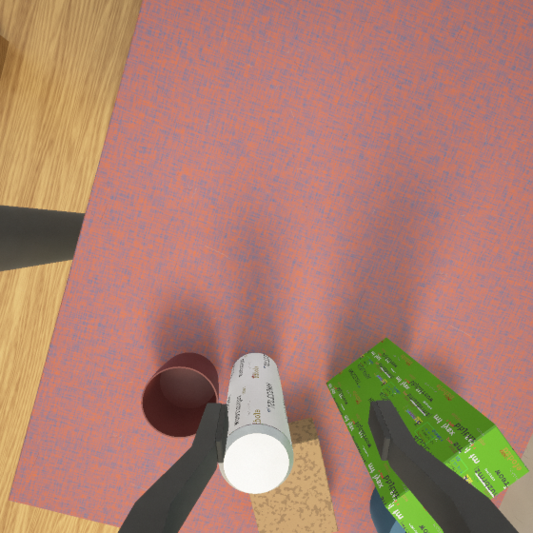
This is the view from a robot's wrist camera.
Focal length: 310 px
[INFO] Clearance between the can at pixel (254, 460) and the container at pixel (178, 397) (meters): 0.010
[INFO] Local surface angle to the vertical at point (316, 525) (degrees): 90
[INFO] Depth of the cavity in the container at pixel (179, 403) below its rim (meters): 0.042
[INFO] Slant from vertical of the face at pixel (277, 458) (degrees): 90
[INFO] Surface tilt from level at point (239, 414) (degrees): 90
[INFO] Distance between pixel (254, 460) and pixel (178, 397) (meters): 0.156
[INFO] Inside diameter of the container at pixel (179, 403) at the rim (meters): 0.071
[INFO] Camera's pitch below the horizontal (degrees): 83
